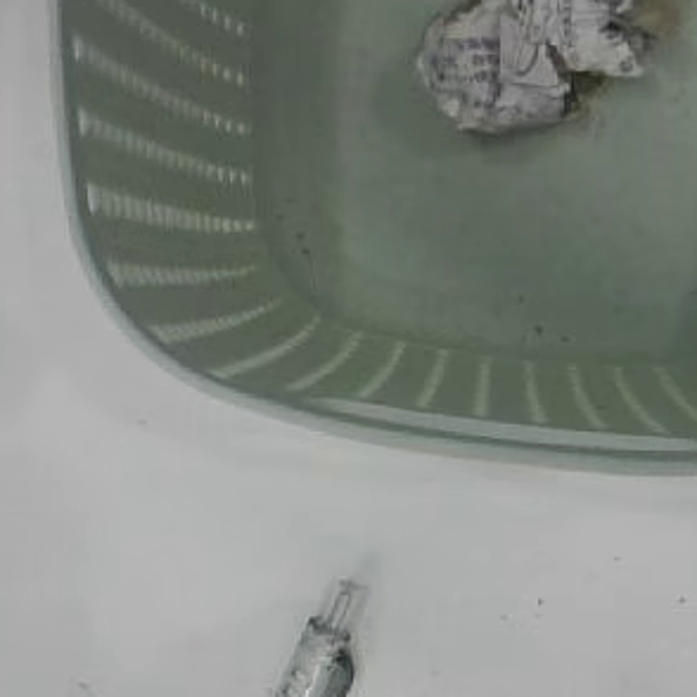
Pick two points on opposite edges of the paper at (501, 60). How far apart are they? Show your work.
Physical size ≈ 4.6 cm
Edge pixels: (418, 60), (638, 60)
Apparent size = 638 - 418 = 220 px
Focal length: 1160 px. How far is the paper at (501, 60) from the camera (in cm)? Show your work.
Distance from the camera = focal length × physical size / apparent size = 1160 × 4.6 / 220 = 24.3 cm
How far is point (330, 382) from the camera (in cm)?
20.5
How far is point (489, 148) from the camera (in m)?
0.26
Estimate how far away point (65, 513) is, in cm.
28.0
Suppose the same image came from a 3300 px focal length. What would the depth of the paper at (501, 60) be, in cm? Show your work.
Distance from the camera = focal length × physical size / apparent size = 3300 × 4.6 / 220 = 69.0 cm
